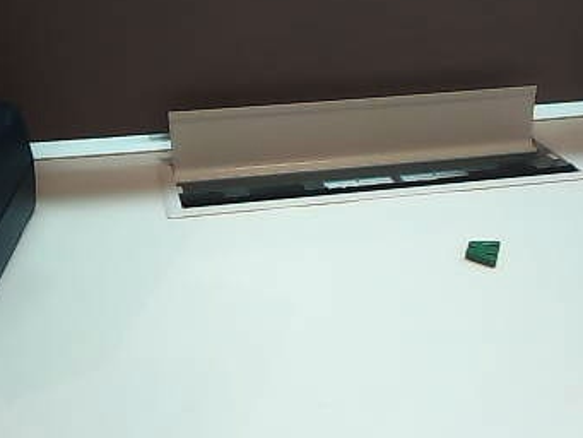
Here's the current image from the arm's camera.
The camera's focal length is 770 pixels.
i need the depth for the spot at pixel <115, 48> Around 72.5 cm.
i need the depth for the spot at pixel <223, 387> Around 44.5 cm.
i need the depth for the spot at pixel <388, 378> Around 45.5 cm.
i need the depth for the spot at pixel <428, 298> Around 53.5 cm.
i need the depth for the spot at pixel <301, 24> Around 74.9 cm.
i need the depth for the spot at pixel <556, 366> Around 46.6 cm.
Does the spot at pixel <515, 137> lie beyond 150 cm of the camera? (Y/N) N.
